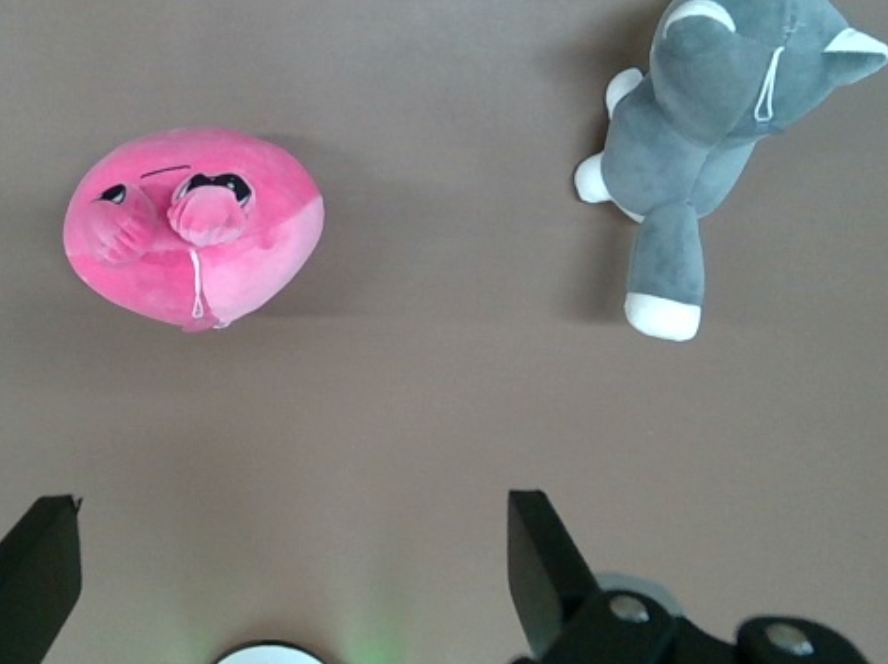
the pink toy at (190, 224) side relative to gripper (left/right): left
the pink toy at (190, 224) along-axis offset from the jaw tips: 27.3 cm
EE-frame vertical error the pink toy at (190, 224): up: 3.9 cm
